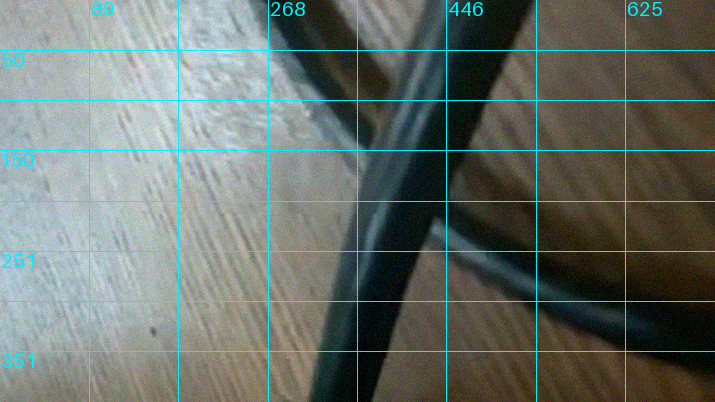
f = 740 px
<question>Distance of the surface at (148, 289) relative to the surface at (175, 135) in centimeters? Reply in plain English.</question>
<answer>Roughly 3 cm.</answer>
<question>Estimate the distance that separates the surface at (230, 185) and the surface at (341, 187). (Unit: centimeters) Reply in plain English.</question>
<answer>Around 2 cm, point to point.</answer>
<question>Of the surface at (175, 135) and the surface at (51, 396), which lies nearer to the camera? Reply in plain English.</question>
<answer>The surface at (175, 135) sits closer.</answer>
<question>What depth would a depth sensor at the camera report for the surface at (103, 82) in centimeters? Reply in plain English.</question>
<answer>The depth is 14 cm.</answer>
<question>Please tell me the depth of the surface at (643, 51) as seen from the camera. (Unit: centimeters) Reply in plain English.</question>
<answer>It's about 8 cm away.</answer>
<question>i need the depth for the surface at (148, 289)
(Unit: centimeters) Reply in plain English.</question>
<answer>It's 13 cm away.</answer>
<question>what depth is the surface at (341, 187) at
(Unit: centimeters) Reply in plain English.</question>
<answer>I'd estimate 10 cm.</answer>
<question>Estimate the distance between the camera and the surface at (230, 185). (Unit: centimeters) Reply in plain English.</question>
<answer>Approximately 12 cm.</answer>
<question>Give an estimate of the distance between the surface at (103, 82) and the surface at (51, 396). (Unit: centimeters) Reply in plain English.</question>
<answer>About 7 cm apart.</answer>
